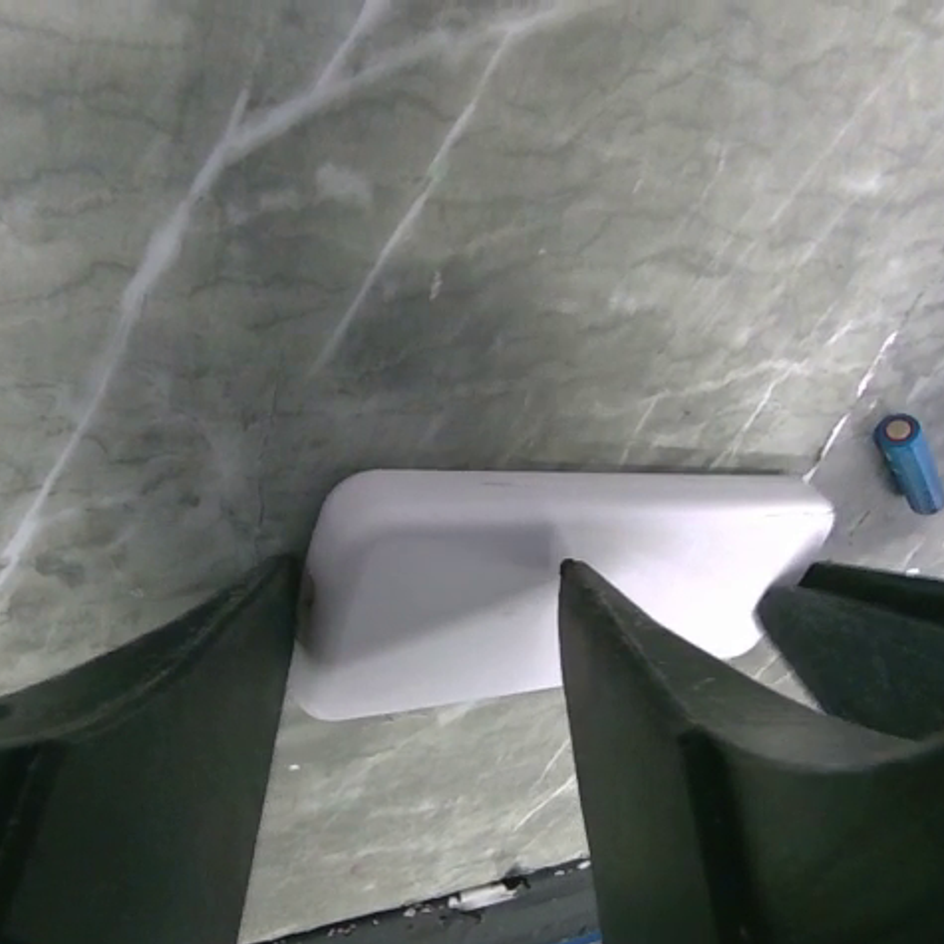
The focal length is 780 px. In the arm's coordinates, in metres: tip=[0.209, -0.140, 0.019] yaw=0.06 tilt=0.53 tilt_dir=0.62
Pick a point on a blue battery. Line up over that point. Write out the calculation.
Blue battery: pixel (901, 438)
Going straight down, the gripper lands at: (427, 574)
Error right in the image: about 0.141 m
Error up in the image: about -0.009 m (measured parallel to the ground, though from here the point appears above the landing spot)
Image right, in the arm's axes = (cos(yaw), sin(yaw)) = (cos(0.06), sin(0.06)) = (0.998, 0.060)
Image up, in the arm's axes = (-sin(yaw), cos(yaw)) = (-0.060, 0.998)
Move = error right * image right + error up * image up = 0.141 * (0.998, 0.060) + (-0.009) * (-0.060, 0.998) = (0.141, -0.001) m
New position = tip + move = (0.209, -0.140) + (0.141, -0.001) = (0.350, -0.141) m
Distance to move = sqrt(0.141^2 + (-0.001)^2) = 0.141 m
Already lined up (within 0.02 m)? 0.141 >= 0.02, so no
